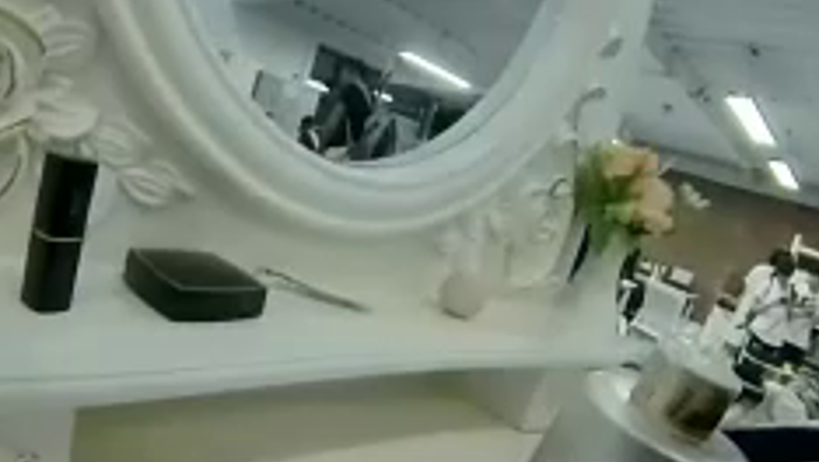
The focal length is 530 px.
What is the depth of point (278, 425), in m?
0.358
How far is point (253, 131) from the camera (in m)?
0.320
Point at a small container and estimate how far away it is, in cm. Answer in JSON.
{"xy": [187, 281], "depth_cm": 27.3}
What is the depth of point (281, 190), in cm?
34.7
